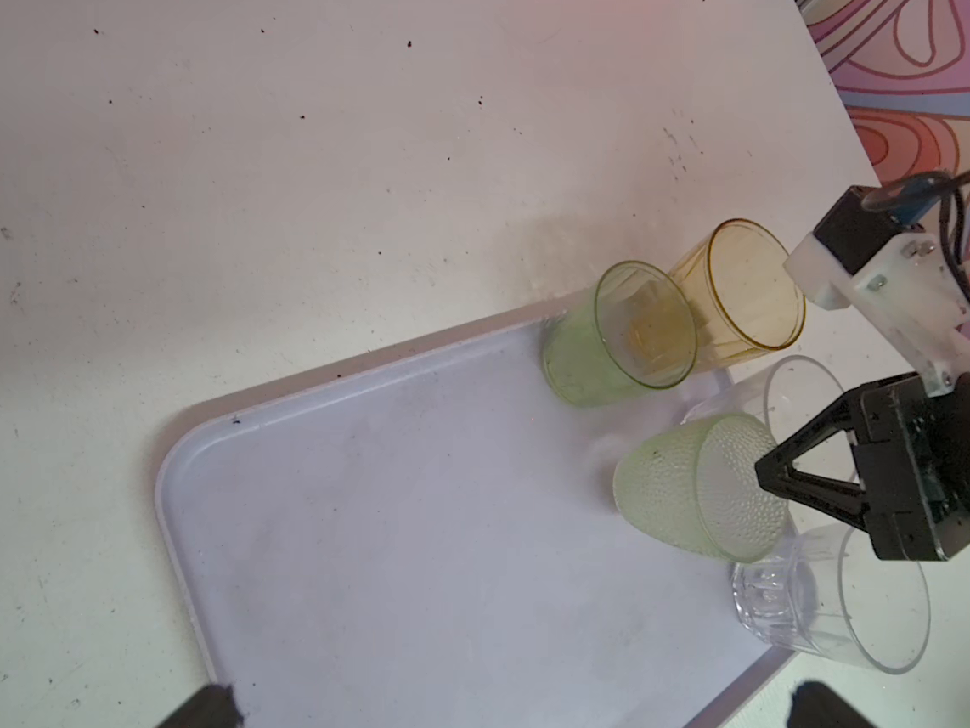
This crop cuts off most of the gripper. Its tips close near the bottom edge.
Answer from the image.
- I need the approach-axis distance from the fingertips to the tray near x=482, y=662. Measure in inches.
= 6.2
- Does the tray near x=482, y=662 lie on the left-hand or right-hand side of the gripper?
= left
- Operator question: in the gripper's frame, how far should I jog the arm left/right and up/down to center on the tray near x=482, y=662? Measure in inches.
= 0.5 left, then 6.9 down
